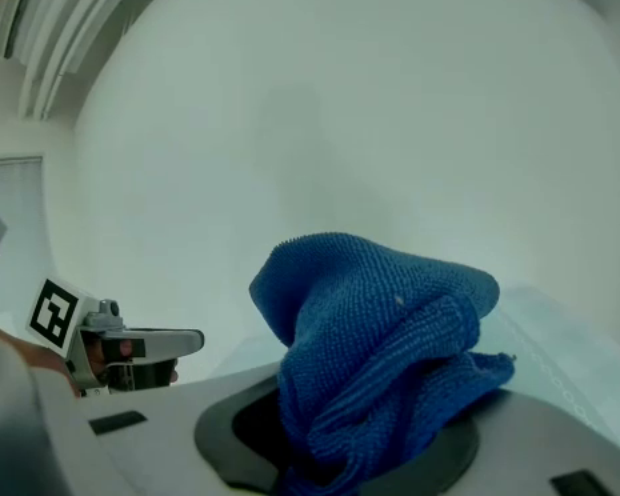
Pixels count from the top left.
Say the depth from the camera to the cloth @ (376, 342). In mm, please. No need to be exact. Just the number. 56
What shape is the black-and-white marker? Roughly square
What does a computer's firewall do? A firewall filters network traffic to block unwanted connections.
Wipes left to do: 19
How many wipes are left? There are 19 wipes left to do.
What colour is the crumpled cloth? The crumpled cloth is blue.
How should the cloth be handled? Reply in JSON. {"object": "cloth", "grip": "pinch a bunched fold firmly", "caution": "keep loose edges from snagging"}
